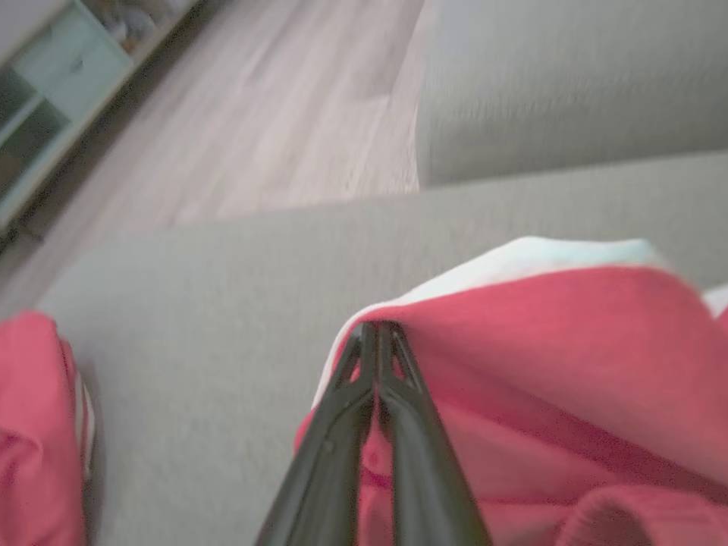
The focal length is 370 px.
Do you think the spot at pixel (481,80) or the spot at pixel (53,164) is closer to the camera?
A: the spot at pixel (53,164)
B: the spot at pixel (481,80)

B

Say which is more distant from the camera: the spot at pixel (46,240) or the spot at pixel (20,472).
A: the spot at pixel (20,472)
B: the spot at pixel (46,240)

B

Give me the range from the camera to the spot at pixel (364,293).
A: 301 millimetres
B: 214 millimetres

B

What's the length of the vector from the spot at pixel (20,472) to the spot at pixel (481,80)?
A: 846 millimetres
B: 433 millimetres

B

Looking at this photo, is the spot at pixel (262,155) farther from the camera than the spot at pixel (54,365)?
A: No
B: Yes

B

